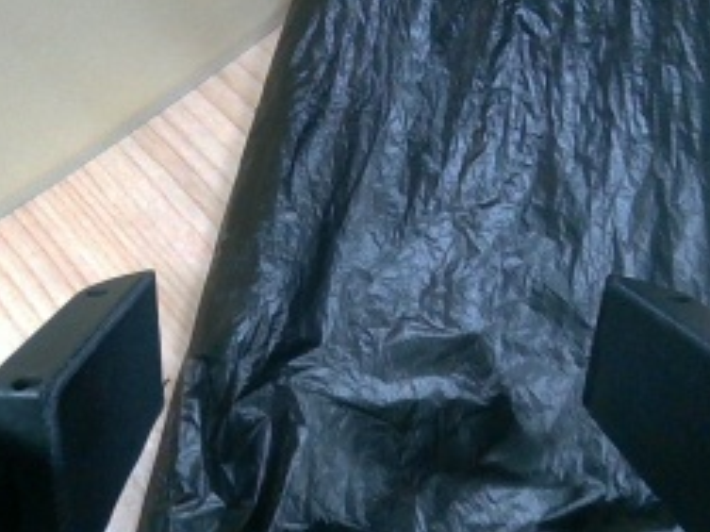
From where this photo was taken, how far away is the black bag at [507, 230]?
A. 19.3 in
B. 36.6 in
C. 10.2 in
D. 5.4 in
D

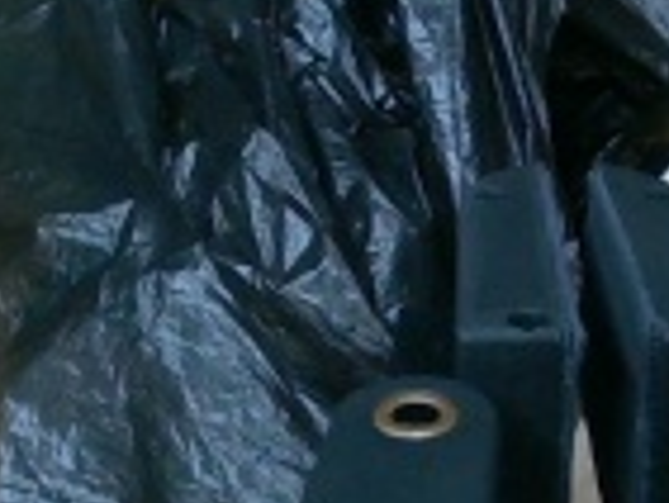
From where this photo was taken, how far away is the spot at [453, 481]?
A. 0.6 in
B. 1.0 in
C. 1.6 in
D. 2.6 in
D

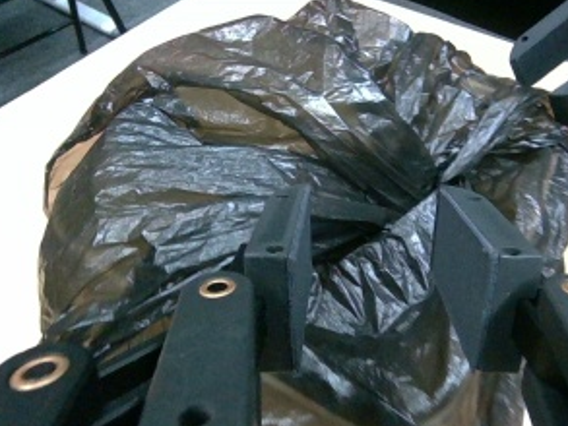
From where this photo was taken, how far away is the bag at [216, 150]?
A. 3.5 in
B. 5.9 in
B

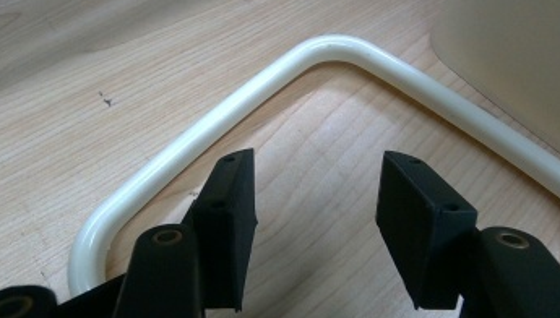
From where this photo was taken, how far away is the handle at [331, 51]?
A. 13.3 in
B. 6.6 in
B

